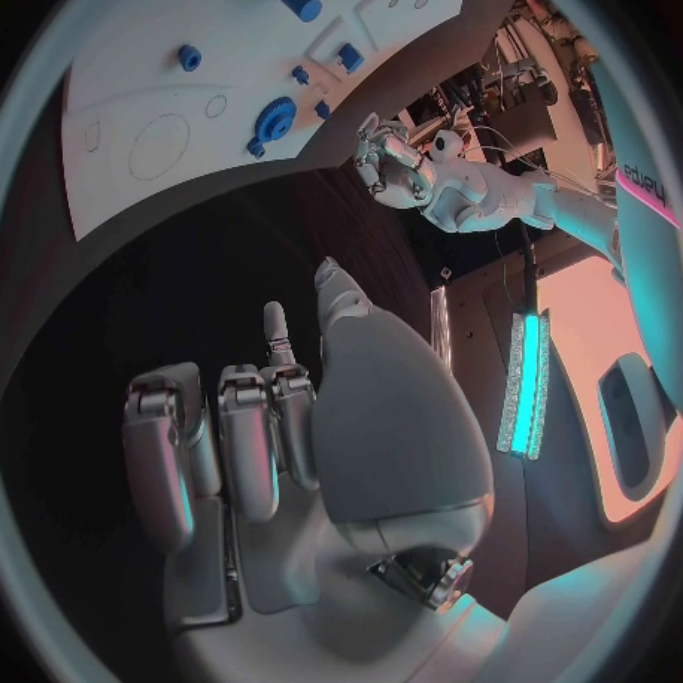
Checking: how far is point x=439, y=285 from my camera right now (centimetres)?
Approximately 271.3 centimetres
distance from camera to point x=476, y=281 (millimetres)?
Approximately 2255 millimetres
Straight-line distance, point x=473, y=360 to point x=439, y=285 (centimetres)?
Approximately 134.2 centimetres
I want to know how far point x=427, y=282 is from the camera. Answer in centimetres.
Approximately 273.4 centimetres
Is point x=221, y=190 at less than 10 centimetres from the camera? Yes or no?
No
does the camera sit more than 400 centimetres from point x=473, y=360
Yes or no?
No
